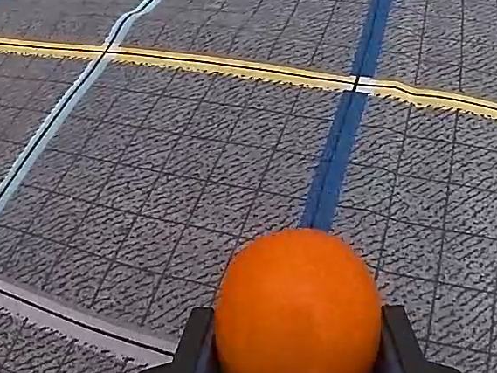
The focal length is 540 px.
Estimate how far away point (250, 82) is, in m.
0.191
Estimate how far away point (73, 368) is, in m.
0.125
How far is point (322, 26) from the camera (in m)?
0.212
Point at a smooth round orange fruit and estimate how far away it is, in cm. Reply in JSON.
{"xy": [300, 300], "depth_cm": 9.9}
